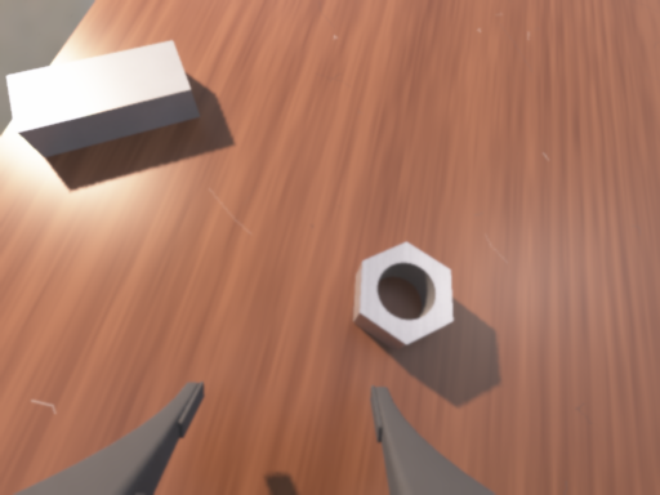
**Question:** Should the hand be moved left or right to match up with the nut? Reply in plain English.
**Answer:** The lateral correction needed for the nut is to the right.

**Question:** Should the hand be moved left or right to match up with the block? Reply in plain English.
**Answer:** The lateral correction needed for the block is to the left.

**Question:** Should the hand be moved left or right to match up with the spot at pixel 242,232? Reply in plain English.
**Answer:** The lateral correction needed for the spot at pixel 242,232 is to the left.

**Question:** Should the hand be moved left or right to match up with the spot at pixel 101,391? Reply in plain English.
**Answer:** The lateral correction needed for the spot at pixel 101,391 is to the left.

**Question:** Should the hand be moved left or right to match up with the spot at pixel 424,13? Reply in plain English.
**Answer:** The lateral correction needed for the spot at pixel 424,13 is to the right.

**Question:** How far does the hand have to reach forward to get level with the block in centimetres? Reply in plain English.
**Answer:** Counting only the direction the gripper points, the block is ahead of the jaw tips by 6.7 cm.

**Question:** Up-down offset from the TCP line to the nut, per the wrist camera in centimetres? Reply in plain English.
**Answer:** From the hand camera's perspective, the nut is offset from the gripper centerline by 2.3 cm up.

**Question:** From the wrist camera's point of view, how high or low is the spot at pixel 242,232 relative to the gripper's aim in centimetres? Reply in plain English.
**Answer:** In the end effector frame, the vertical misalignment between the approach axis and the spot at pixel 242,232 is 3.6 cm up.

